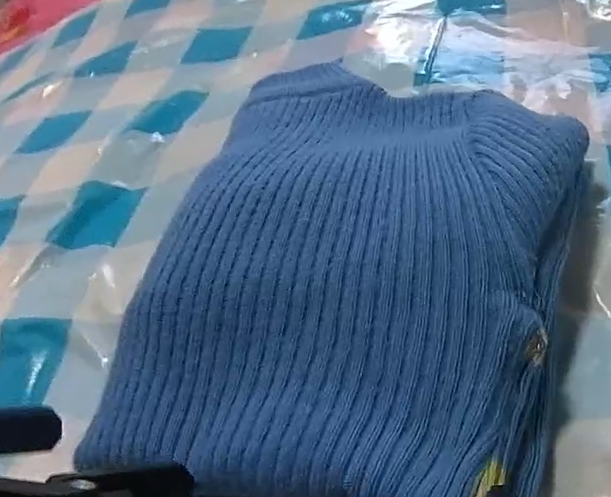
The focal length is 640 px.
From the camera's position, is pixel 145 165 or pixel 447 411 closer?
pixel 447 411

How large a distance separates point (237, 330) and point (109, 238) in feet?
0.57

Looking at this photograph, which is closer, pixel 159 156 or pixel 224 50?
pixel 159 156

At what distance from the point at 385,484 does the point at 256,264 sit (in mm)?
100

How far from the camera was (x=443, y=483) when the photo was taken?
170 mm

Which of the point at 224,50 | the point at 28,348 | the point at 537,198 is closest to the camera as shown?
the point at 537,198

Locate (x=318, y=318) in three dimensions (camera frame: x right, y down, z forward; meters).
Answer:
(0.005, 0.024, 0.221)

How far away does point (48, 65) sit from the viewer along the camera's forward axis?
0.64 metres

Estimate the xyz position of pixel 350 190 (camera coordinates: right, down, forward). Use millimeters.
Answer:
(18, -23, 254)

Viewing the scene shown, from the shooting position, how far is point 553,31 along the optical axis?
15.81 inches

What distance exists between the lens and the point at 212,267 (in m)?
0.25

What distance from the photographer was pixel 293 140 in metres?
0.31

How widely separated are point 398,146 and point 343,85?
8.3cm

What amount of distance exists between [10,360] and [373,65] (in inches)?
11.36

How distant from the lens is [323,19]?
50.9 cm

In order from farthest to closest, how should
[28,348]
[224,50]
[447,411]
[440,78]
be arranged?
1. [224,50]
2. [440,78]
3. [28,348]
4. [447,411]

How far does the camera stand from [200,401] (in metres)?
0.22

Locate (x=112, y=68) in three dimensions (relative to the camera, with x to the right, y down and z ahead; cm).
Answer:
(-18.2, -16.9, 56.2)

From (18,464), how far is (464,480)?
0.21 m

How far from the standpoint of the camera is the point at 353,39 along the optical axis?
1.514 ft

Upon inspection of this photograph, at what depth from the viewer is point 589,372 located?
0.21 meters

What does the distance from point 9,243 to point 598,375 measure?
36.9 centimetres
